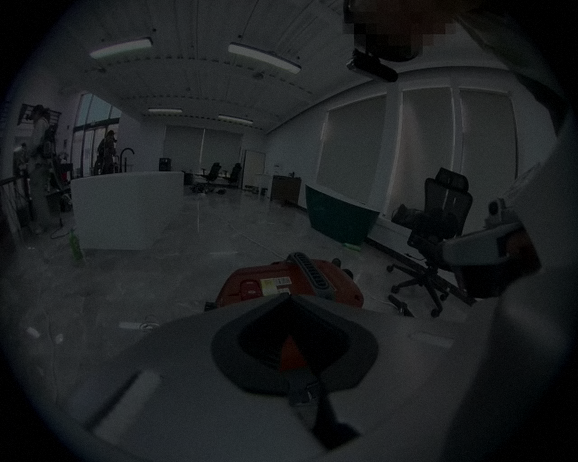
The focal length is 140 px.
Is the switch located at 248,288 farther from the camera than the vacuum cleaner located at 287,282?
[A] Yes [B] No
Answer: B
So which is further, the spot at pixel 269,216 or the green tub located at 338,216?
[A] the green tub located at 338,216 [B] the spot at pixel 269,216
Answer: B
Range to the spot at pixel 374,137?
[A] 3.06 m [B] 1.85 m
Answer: B
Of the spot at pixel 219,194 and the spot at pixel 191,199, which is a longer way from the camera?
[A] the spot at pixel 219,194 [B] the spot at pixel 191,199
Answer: A
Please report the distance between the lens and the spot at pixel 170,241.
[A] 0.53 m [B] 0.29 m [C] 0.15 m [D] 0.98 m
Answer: D
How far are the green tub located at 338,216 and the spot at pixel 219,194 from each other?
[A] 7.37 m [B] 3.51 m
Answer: B
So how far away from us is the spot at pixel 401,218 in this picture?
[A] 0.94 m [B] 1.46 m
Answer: B
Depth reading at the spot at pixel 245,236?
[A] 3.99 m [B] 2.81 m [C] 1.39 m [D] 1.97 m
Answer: C
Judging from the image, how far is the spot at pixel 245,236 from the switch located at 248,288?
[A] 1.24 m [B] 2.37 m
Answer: A
